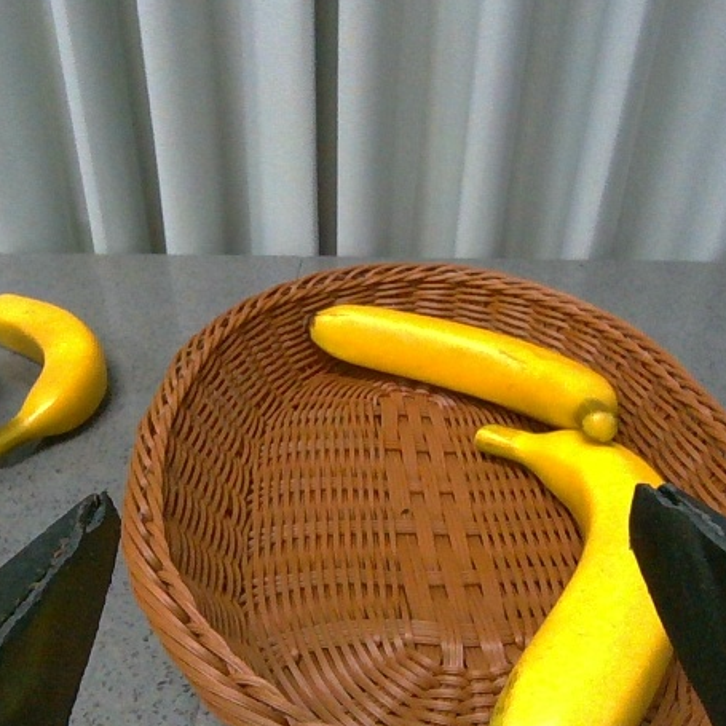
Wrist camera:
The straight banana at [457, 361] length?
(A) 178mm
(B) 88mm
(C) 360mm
A

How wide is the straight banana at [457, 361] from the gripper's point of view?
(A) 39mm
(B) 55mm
A

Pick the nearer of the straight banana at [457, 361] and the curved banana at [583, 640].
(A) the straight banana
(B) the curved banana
B

